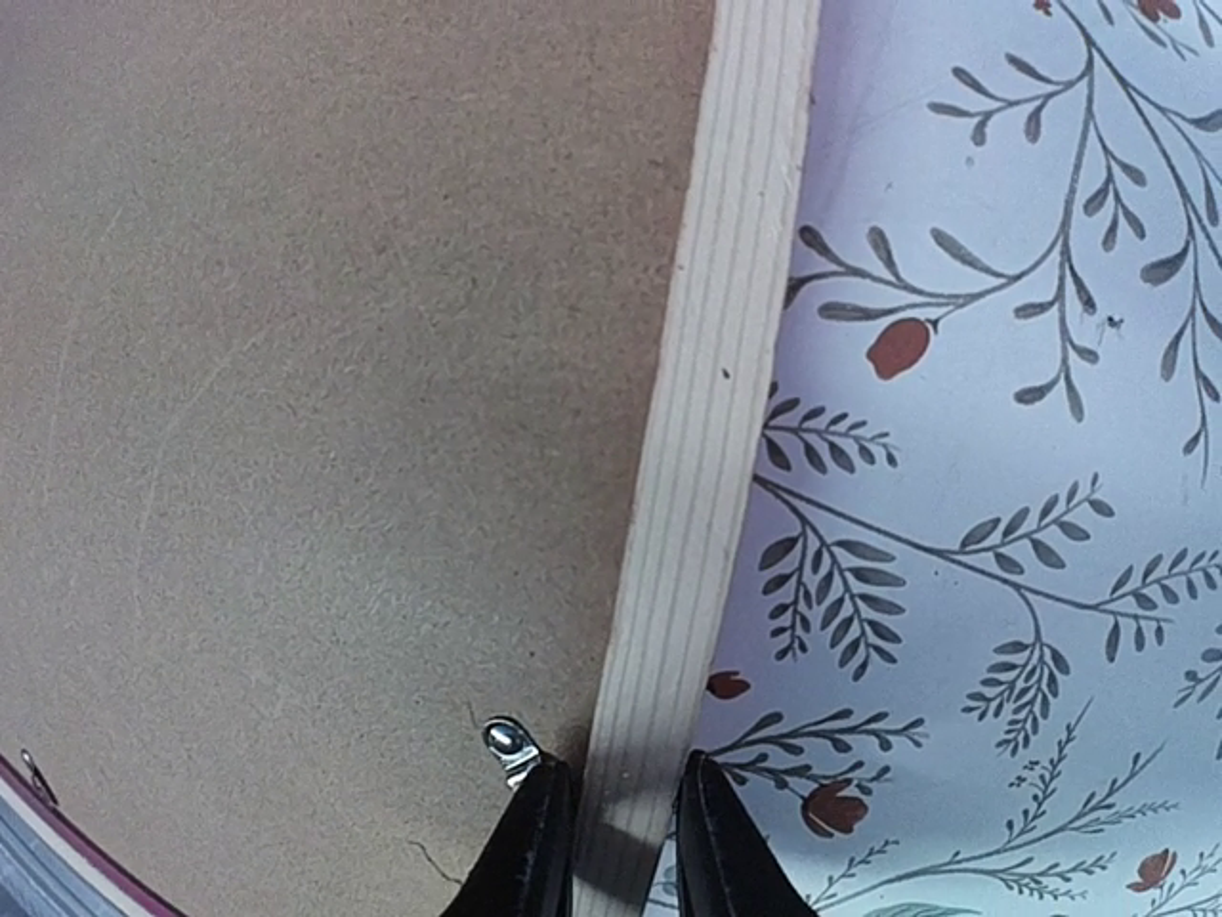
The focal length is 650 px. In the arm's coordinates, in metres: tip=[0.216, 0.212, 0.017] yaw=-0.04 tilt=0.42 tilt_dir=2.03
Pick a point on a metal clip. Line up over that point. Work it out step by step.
Metal clip: pixel (516, 749)
Spot straight below the gripper: (623, 788)
Gap right in the image: about -0.019 m
Gap up in the image: about 0.002 m
Image right, in the arm's axes = (cos(yaw), sin(yaw)) = (cos(-0.04), sin(-0.04)) = (0.999, -0.040)
Image up, in the arm's axes = (-sin(yaw), cos(yaw)) = (0.040, 0.999)
Move = gap right * image right + gap up * image up = -0.019 * (0.999, -0.040) + 0.002 * (0.040, 0.999) = (-0.019, 0.003) m
Target = tip + move = (0.216, 0.212) + (-0.019, 0.003) = (0.197, 0.215) m
Length of the move = sqrt((-0.019)^2 + 0.003^2) = 0.019 m
Lined up before the move (within 0.02 m)? 0.019 < 0.02, so yes
